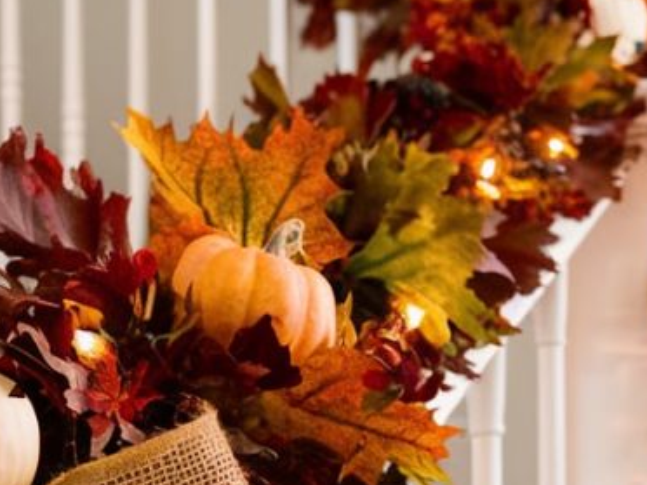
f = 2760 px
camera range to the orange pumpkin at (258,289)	5 ft.
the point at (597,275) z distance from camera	7 ft.
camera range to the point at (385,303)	6 ft.
